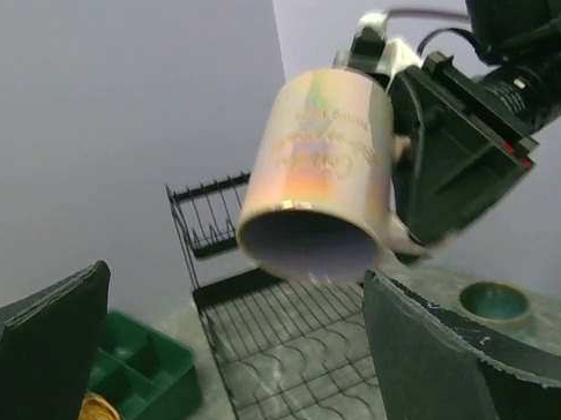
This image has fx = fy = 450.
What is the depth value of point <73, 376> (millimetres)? Its depth is about 116 mm.
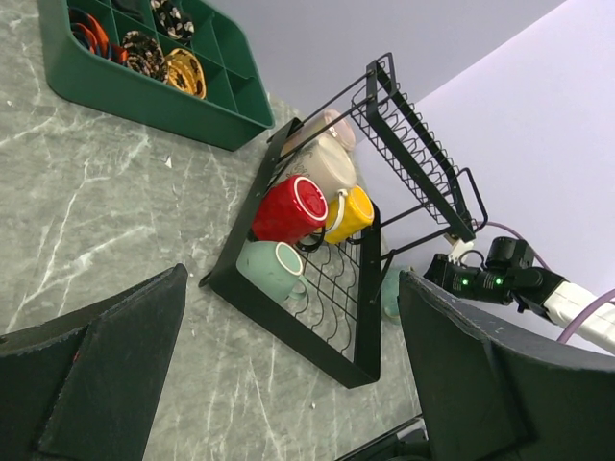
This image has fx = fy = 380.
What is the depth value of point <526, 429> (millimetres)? Its depth is about 64 mm.
